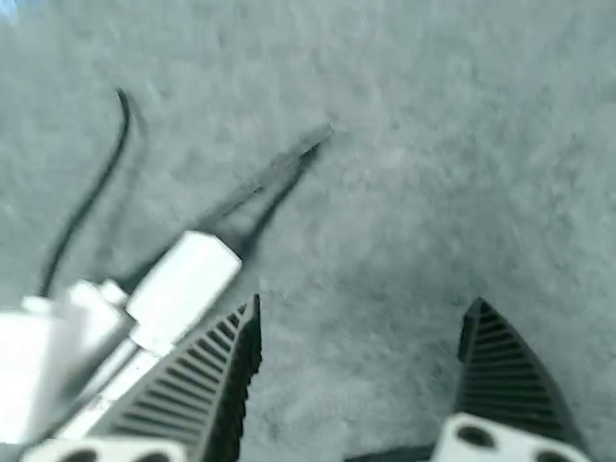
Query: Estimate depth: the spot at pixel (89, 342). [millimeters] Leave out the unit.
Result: 189
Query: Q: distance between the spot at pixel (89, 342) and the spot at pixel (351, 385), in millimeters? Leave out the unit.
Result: 117
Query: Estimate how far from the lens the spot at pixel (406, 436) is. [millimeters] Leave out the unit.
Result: 201
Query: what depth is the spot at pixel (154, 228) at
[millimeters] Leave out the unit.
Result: 208
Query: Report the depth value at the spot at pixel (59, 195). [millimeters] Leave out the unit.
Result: 215
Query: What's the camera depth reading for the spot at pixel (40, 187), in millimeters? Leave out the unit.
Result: 215
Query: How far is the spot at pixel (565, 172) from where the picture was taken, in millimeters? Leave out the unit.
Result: 217
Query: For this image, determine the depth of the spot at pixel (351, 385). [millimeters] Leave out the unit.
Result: 201
